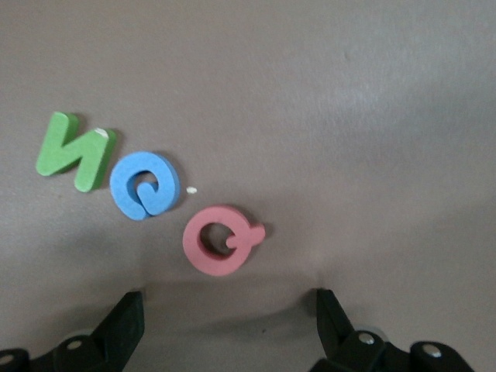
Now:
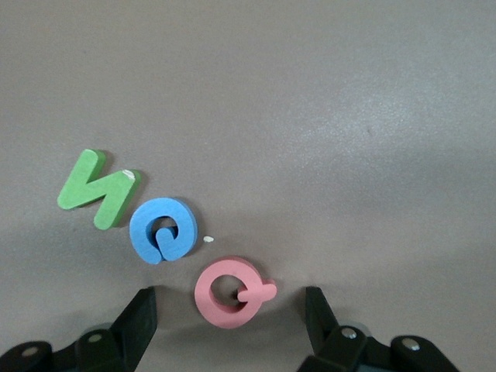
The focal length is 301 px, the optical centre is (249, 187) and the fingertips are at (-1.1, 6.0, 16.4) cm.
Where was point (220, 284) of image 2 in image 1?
[208, 235]
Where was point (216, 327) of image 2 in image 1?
[209, 276]
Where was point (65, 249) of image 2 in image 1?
[54, 217]
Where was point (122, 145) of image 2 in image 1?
[93, 105]
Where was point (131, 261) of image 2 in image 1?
[118, 221]
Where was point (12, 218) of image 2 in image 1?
out of view
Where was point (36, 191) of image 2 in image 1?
[14, 160]
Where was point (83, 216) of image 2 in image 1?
[64, 181]
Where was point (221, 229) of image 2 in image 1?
[203, 179]
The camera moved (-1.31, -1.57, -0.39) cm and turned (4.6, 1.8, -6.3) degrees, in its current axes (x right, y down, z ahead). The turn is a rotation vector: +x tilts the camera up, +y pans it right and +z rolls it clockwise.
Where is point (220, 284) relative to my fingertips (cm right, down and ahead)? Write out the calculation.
Match in image 1: (208, 235)
Lens distortion: small
Corrected for the turn = (208, 235) rotated by (-4.6, -1.8, 6.3) degrees = (191, 255)
Shift in x = 191 - 220 = -29 px
Pixels from centre = 191 - 249 = -58 px
Depth = (focal length * move right - pixels from centre * move ahead) / shift = (301 * (-1.31) - (-58) * (-0.39)) / (-29) = (-394.31 - 22.62) / (-29) = -416.93 / (-29) = 14.4 cm
Right of the camera = (x - centre x) * depth / focal length = (220 - 249) * 14.4 / 301 = -1.4 cm
Down from the camera = (y - centre y) * depth / focal length = (284 - 187) * 14.4 / 301 = 4.6 cm
From the fingertips = (right, down, depth) - fingertips = (-1.4, 4.6, 14.4) - (-1.1, 6.0, 16.4) = (-0.3, -1.4, -2.0) cm
Between the fingers? maybe
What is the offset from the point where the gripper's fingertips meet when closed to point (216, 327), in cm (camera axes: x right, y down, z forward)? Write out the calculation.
Match in image 1: (209, 276)
Lens distortion: small
Corrected for the turn = (209, 276) rotated by (-4.6, -1.8, 6.3) degrees = (187, 298)
Shift in x = 187 - 216 = -29 px
Pixels from centre = 187 - 249 = -62 px
Depth = (focal length * move right - pixels from centre * move ahead) / shift = (301 * (-1.31) - (-62) * (-0.39)) / (-29) = (-394.31 - 24.18) / (-29) = -418.49 / (-29) = 14.4 cm
Right of the camera = (x - centre x) * depth / focal length = (216 - 249) * 14.4 / 301 = -1.6 cm
Down from the camera = (y - centre y) * depth / focal length = (327 - 187) * 14.4 / 301 = 6.7 cm
From the fingertips = (right, down, depth) - fingertips = (-1.6, 6.7, 14.4) - (-1.1, 6.0, 16.4) = (-0.5, 0.7, -2.0) cm
Between the fingers? yes
